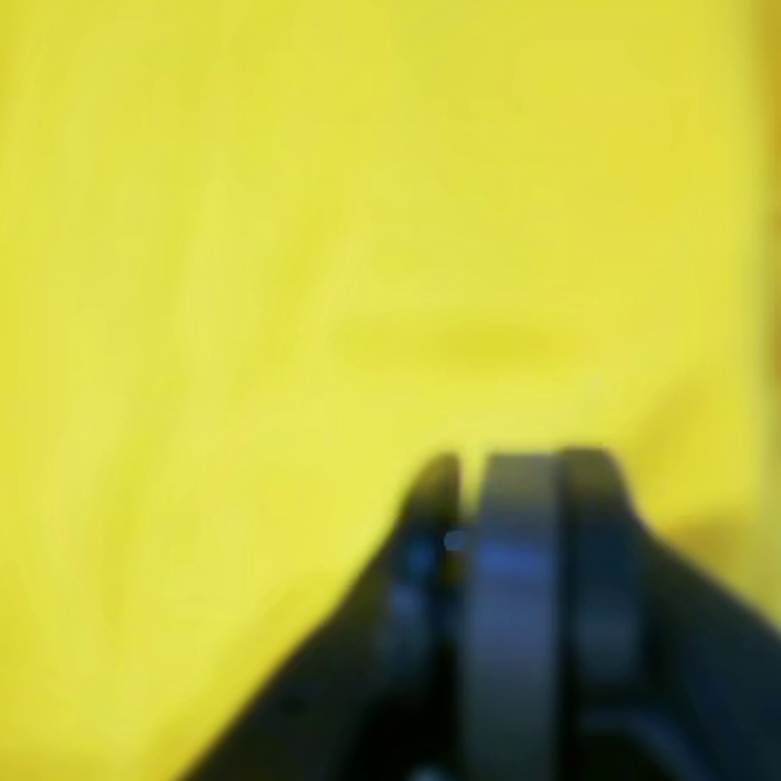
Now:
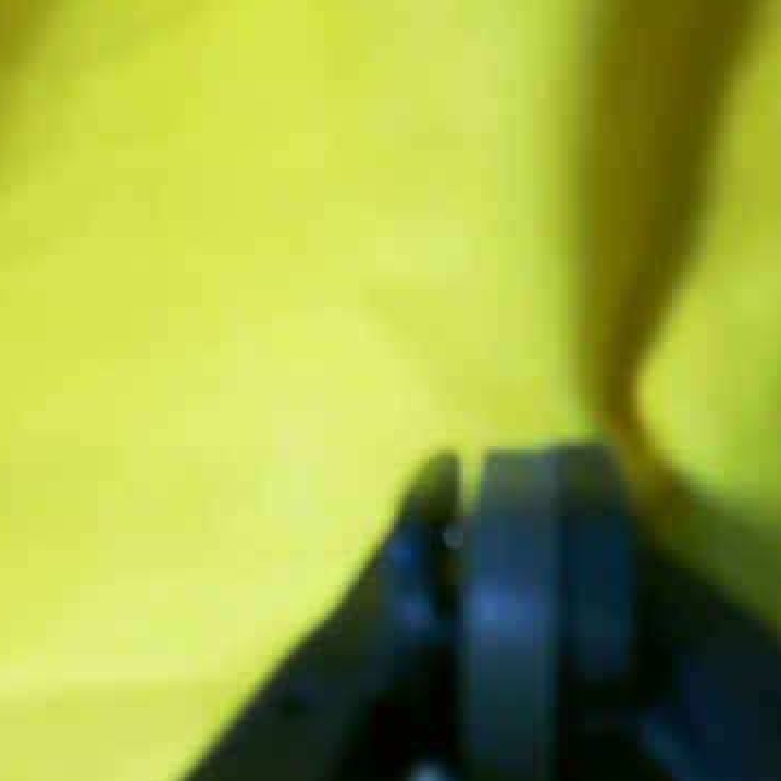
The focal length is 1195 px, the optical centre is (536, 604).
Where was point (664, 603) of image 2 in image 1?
on the gripper
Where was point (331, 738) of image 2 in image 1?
on the gripper
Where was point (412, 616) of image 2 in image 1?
on the gripper
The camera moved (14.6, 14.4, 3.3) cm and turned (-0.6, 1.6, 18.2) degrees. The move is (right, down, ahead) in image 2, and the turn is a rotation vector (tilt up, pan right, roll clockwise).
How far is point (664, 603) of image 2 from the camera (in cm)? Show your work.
Same point in image 1: it moves with the camera, so can't triangulate
Depth by eye: about 9.5 cm
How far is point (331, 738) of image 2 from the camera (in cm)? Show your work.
Same point in image 1: it moves with the camera, so can't triangulate
Depth by eye: about 8.1 cm
